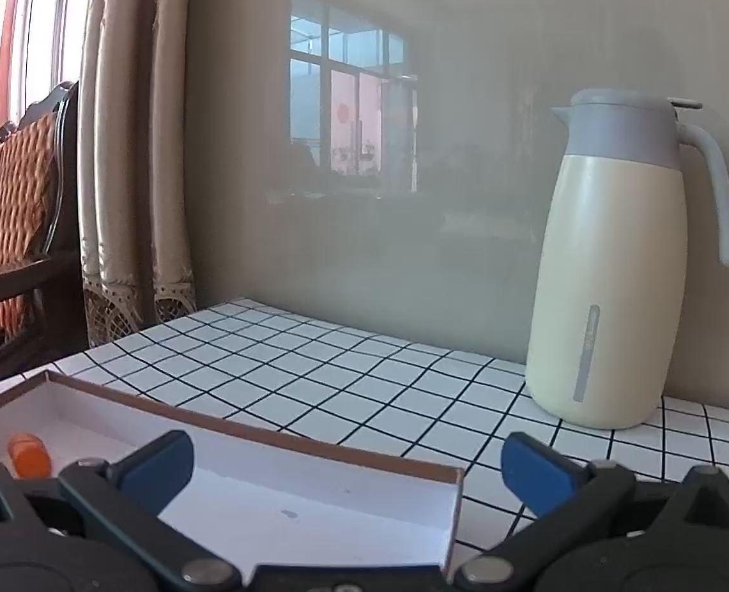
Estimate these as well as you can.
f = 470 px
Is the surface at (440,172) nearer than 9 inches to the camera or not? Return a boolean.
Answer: False
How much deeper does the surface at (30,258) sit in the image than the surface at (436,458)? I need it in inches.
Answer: About 14.6 inches.
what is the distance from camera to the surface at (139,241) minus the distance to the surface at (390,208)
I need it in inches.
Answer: The surface at (139,241) is farther by 4.8 inches.
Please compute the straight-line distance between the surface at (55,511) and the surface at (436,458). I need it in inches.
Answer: Straight line: 11.3 inches.
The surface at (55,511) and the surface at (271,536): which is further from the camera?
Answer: It would be the surface at (271,536).
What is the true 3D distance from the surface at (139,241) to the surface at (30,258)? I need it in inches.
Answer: That's roughly 9.8 inches.
